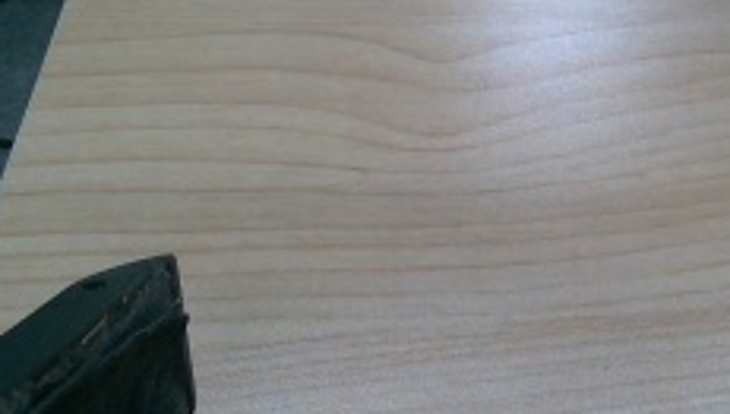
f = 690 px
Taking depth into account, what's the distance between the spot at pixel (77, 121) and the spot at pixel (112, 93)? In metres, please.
0.013 metres.
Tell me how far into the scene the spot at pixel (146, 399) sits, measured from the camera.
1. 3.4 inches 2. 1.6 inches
1
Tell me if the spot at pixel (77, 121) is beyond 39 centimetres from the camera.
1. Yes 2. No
2
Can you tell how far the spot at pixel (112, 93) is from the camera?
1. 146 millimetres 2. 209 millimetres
2
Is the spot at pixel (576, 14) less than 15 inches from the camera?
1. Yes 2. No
1
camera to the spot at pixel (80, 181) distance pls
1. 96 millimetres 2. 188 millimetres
2
